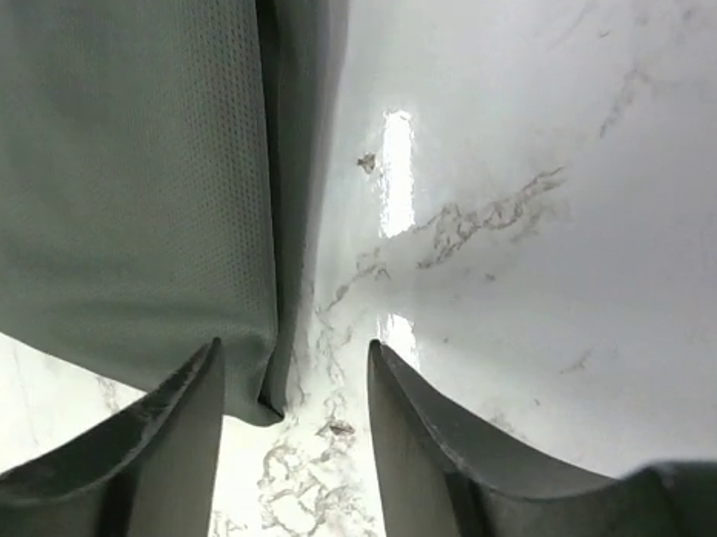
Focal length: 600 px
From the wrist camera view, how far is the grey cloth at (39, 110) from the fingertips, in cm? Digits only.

11.9

